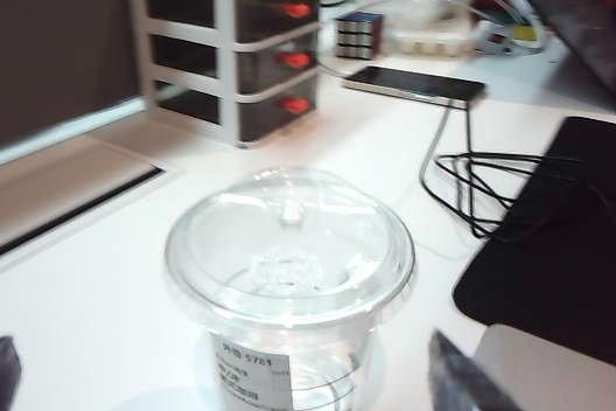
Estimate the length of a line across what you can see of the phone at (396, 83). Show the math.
True size ≈ 16.0 cm
Endpoints: (347, 76), (478, 95)
Size in pixels = √((478 − 347)² + (95 − 76)²) = 132 px
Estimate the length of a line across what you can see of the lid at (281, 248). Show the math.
True size ≈ 9.3 cm
Endpoints: (166, 248), (412, 248)
Size in pixels = 412 − 166 = 246 px
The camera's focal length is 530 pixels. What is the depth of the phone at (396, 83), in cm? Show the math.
Distance = focal length × true size ÷ size in pixels = 530 × 16.0 ÷ 132 = 64.2 cm
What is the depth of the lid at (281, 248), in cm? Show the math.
Distance = focal length × true size ÷ size in pixels = 530 × 9.3 ÷ 246 = 20.0 cm
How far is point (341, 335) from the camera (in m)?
0.180
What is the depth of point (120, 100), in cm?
58.1
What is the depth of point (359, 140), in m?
0.532
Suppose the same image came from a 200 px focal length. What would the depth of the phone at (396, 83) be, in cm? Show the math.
Distance = focal length × true size ÷ size in pixels = 200 × 16.0 ÷ 132 = 24.2 cm
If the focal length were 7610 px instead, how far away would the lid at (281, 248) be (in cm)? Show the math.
Distance = focal length × true size ÷ size in pixels = 7610 × 9.3 ÷ 246 = 287.7 cm
